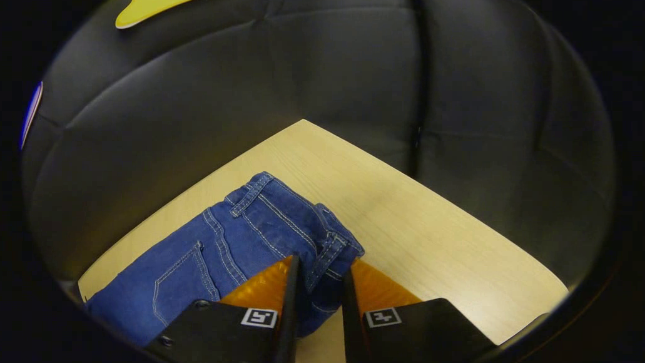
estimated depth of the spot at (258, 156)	0.322 m
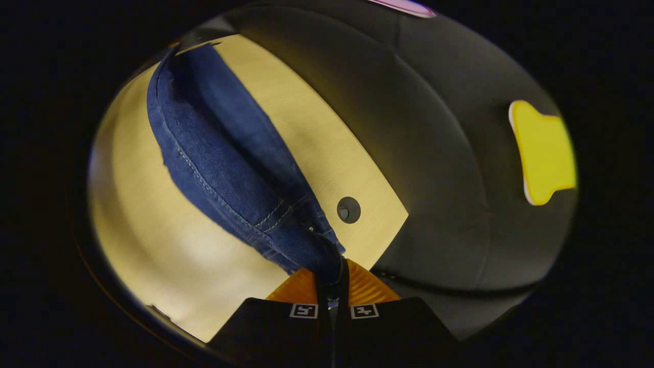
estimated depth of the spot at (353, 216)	0.320 m
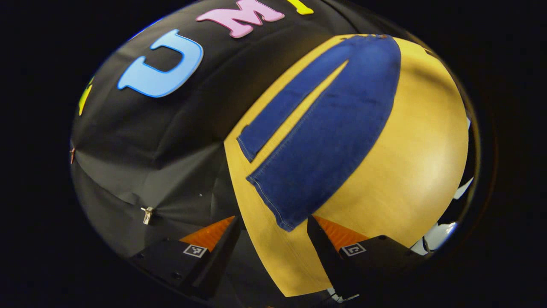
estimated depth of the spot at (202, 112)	0.401 m
